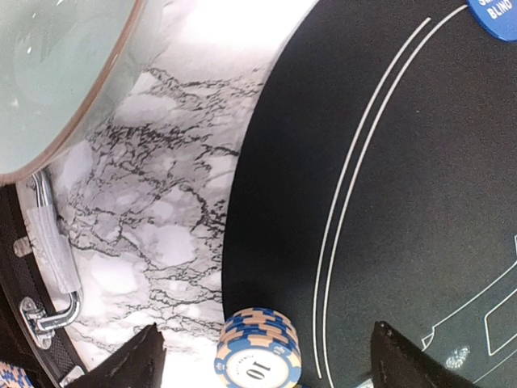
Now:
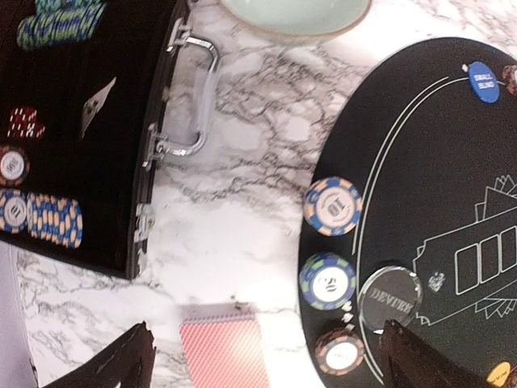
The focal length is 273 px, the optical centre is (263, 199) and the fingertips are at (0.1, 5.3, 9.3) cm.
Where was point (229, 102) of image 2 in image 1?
[80, 233]
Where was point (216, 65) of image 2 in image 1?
[42, 193]
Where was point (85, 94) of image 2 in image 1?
out of view
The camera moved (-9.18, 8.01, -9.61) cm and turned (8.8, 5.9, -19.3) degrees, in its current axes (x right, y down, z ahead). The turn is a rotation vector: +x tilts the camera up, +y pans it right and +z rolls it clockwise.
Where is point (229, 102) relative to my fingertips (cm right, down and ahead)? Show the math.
Match in image 1: (80, 233)
Lens distortion: too large to triangulate
Depth by eye ≈ 21.4 cm
Right of the camera ≈ -2.8 cm
Down from the camera ≈ -8.0 cm
From the fingertips = (right, down, depth) − fingertips = (-2.8, -8.0, 21.4) − (0.1, 5.3, 9.3) = (-2.9, -13.3, 12.1) cm
Is that point where the fingertips would close? no
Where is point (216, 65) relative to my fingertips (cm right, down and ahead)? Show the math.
Match in image 1: (42, 193)
Lens distortion: too large to triangulate
Depth by eye ≈ 20.3 cm
Right of the camera ≈ -3.8 cm
Down from the camera ≈ -11.0 cm
From the fingertips = (right, down, depth) − fingertips = (-3.8, -11.0, 20.3) − (0.1, 5.3, 9.3) = (-3.9, -16.3, 11.0) cm
Is that point where the fingertips would close? no
